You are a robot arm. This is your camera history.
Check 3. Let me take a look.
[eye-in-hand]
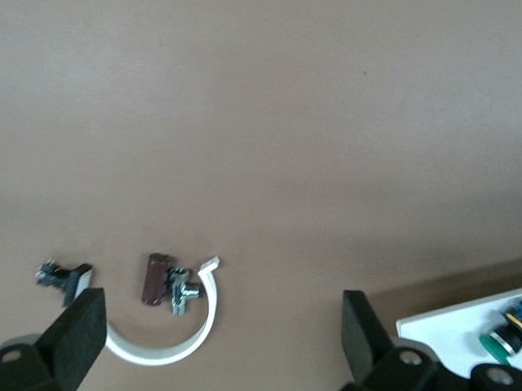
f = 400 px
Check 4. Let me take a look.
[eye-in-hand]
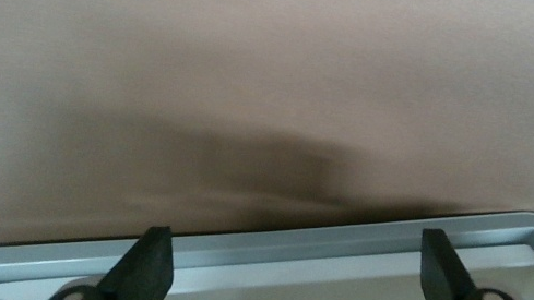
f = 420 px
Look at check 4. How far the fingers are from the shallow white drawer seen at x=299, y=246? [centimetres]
2.5 cm.
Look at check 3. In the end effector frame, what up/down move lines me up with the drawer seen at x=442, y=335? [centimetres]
Down: 17.1 cm.
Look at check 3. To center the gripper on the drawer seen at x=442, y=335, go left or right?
Right.
